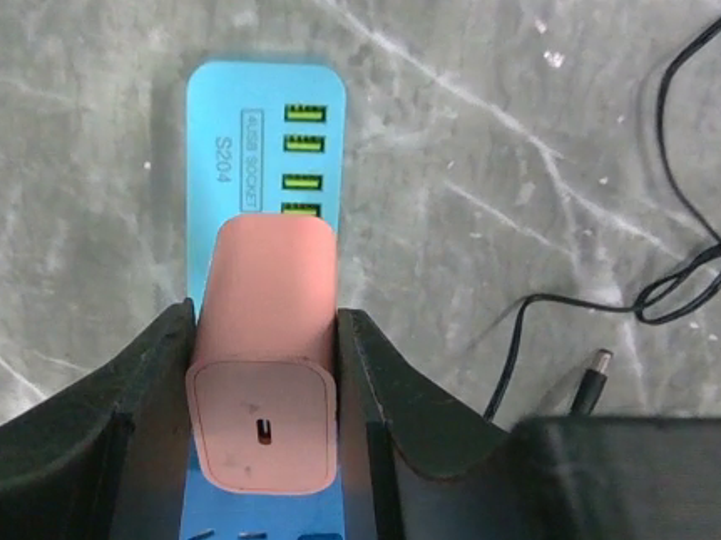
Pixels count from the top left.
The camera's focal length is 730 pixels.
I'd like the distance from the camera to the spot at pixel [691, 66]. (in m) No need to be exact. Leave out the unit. 0.26
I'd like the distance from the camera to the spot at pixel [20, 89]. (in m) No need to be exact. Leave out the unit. 0.23
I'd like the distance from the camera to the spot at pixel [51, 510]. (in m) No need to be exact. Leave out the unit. 0.06
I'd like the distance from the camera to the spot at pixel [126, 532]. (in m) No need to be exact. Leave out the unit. 0.09
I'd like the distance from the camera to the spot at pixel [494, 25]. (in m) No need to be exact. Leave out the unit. 0.25
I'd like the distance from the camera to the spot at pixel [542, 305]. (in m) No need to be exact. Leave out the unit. 0.29
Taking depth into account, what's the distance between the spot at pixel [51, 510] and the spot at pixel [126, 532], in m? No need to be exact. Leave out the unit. 0.03
